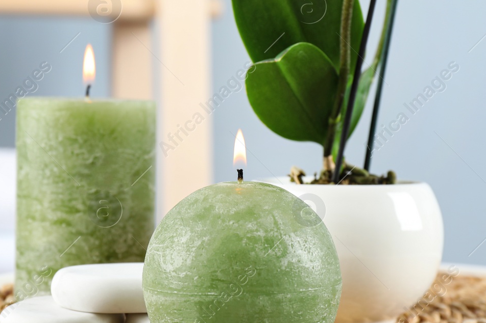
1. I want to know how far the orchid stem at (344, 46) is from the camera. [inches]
23 in
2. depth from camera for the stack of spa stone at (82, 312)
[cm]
55 cm
